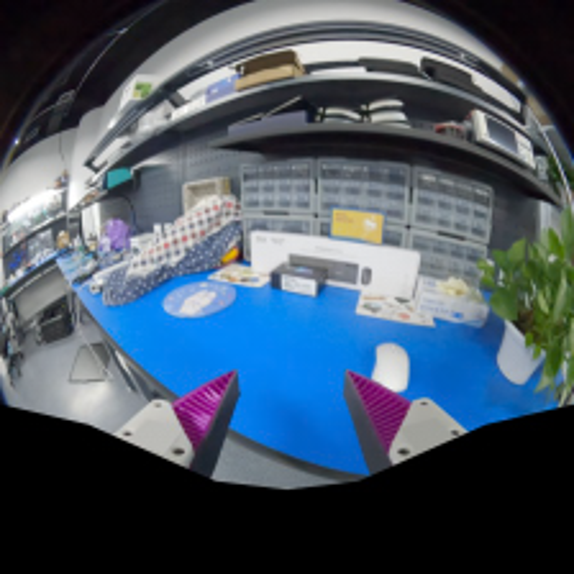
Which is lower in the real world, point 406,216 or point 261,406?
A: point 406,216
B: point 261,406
B
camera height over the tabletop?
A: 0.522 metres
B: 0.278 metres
B
